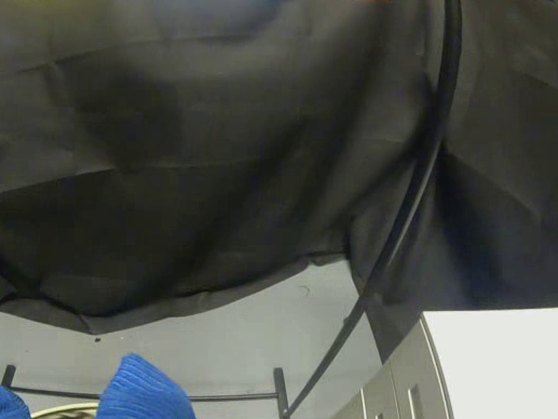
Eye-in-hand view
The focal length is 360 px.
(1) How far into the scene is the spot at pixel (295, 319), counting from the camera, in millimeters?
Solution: It's 1200 mm away.
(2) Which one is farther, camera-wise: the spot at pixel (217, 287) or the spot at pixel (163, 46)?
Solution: That's the spot at pixel (217, 287).
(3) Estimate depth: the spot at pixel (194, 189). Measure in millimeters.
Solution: Maybe 962 mm.
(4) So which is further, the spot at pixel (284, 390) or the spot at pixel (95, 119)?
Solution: The spot at pixel (284, 390).
